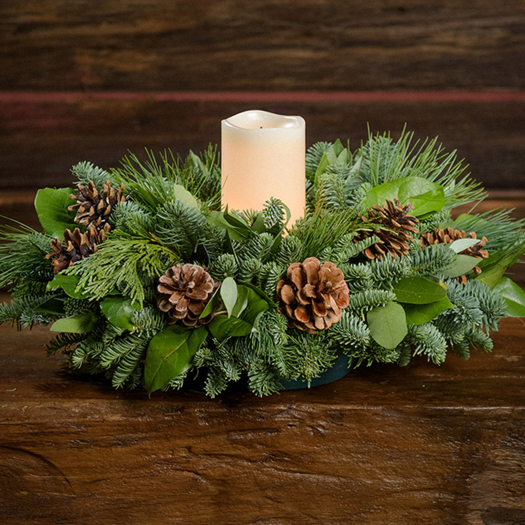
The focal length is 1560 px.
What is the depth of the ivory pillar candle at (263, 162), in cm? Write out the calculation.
Edges: (287, 116), (287, 227)
Physical span ≈ 9.4 cm
Span in the image = 227 − 116 = 111 px
Depth = focal length × physical span ÷ span in the image = 1560 × 9.4 ÷ 111 = 132.1 cm
